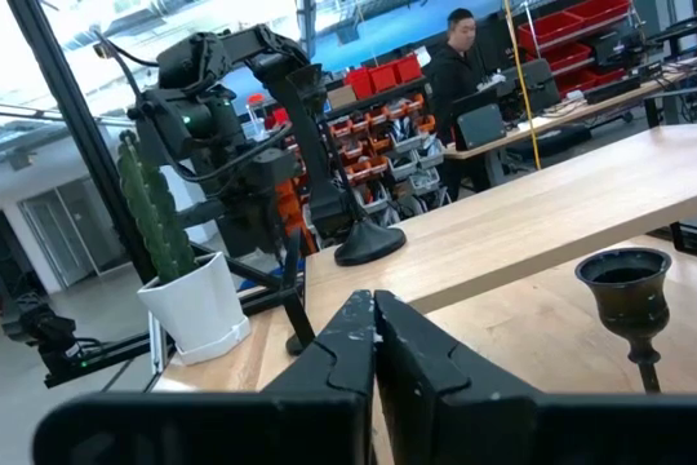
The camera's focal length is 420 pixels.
**How big is the sideways gap from the hand to the candle stick holder at (624, 273), and which way?**
Approximately 0.113 m to the right.

**How far is it, along the gripper's heading, from the fingertips to the candle stick holder at (624, 273)?**
0.062 m more.

